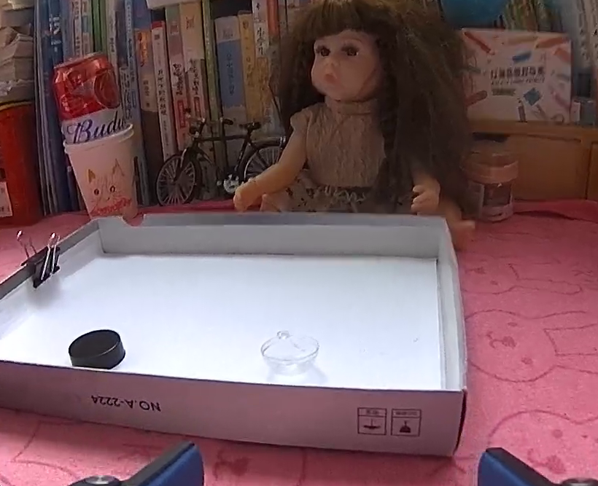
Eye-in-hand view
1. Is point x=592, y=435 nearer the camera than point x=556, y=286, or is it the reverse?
point x=592, y=435
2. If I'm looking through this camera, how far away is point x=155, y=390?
9.0 inches
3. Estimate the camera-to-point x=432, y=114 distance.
17.3 inches
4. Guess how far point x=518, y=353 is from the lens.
11.4 inches
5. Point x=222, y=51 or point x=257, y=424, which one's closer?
point x=257, y=424
